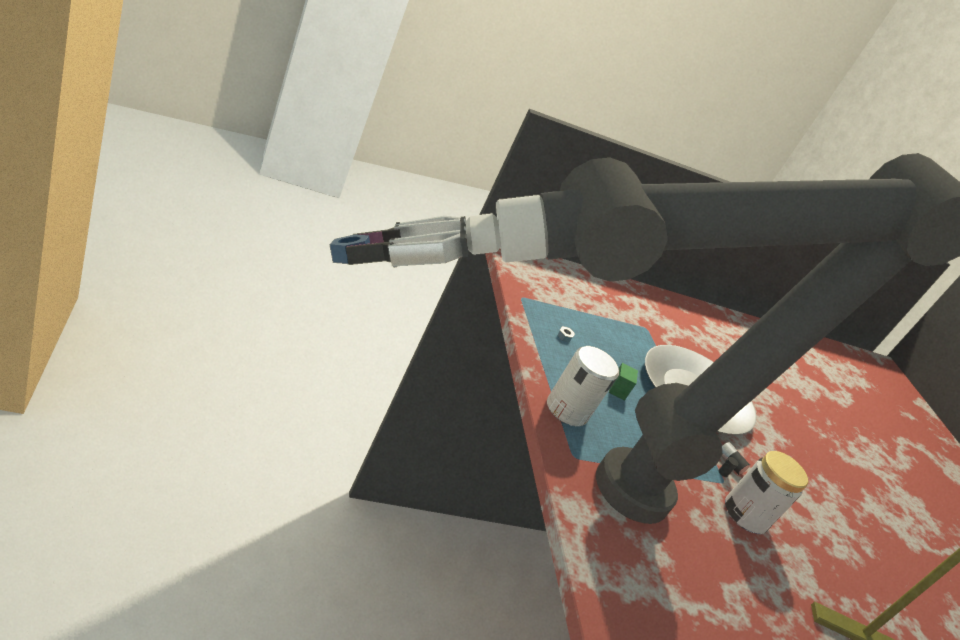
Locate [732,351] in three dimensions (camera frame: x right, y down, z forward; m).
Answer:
(0.329, 0.041, 1.034)

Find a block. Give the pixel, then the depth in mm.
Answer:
(624, 382), 1344 mm

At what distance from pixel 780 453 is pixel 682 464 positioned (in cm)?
22.6

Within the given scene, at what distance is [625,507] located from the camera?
1.122 meters

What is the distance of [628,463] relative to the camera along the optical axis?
114.0 cm

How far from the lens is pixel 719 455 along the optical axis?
3.534 feet

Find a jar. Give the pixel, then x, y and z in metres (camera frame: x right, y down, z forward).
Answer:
(766,492), at (0.424, 0.255, 1.174)

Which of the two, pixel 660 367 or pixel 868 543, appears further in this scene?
pixel 660 367

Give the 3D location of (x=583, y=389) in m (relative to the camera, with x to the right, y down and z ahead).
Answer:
(0.157, 0.105, 1.202)

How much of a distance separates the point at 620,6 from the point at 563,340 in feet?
8.819

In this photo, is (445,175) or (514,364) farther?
(445,175)

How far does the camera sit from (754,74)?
4.081 m

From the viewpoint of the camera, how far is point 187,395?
88.05 inches

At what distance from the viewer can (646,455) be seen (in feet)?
3.641

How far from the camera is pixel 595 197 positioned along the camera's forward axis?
80.3cm

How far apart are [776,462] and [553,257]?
57.6cm

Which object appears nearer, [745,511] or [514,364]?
[745,511]

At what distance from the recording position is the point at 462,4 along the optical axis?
134.58 inches

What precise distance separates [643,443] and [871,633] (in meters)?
0.419
